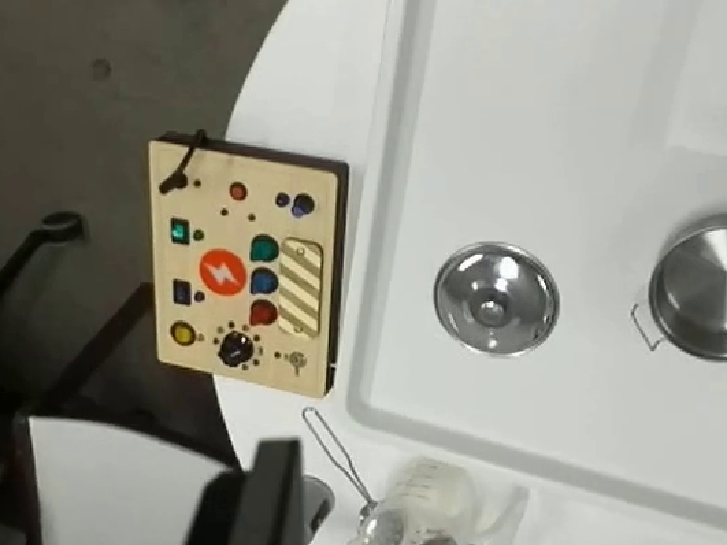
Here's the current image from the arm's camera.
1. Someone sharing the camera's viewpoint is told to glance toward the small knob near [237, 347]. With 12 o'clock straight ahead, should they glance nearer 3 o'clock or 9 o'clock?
9 o'clock
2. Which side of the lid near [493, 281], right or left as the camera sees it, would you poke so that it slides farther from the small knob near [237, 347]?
left
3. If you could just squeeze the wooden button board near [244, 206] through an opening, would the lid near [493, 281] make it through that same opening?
yes
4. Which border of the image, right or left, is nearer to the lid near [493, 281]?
right
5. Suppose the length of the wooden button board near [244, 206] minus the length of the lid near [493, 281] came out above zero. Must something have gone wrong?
no
